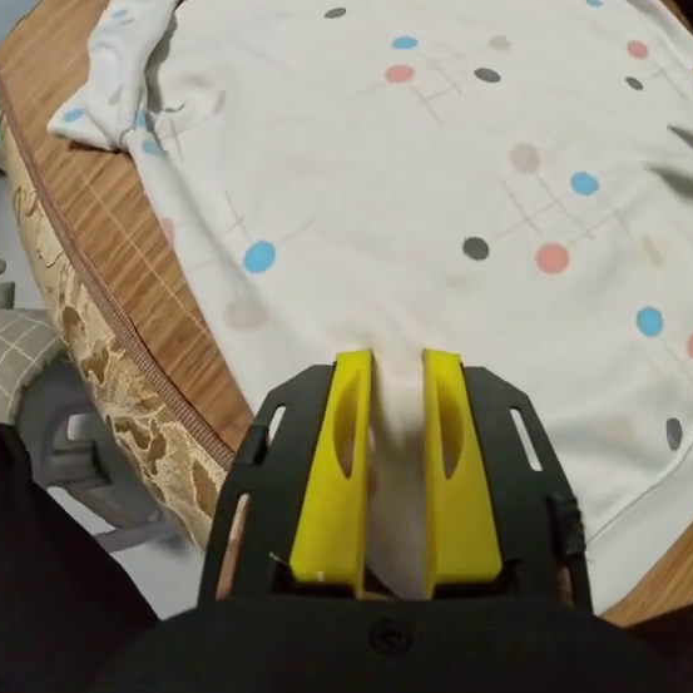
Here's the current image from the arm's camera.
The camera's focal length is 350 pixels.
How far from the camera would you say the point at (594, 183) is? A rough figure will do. I'd estimate 19 centimetres.
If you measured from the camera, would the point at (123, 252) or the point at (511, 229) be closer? The point at (511, 229) is the nearer one.
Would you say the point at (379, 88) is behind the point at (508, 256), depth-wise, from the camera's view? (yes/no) yes
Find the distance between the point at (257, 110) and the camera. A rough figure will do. 24 centimetres or so.
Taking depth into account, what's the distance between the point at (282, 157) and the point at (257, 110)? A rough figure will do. It's about 6 centimetres.
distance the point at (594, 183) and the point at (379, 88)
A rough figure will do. Best guess: 17 centimetres.
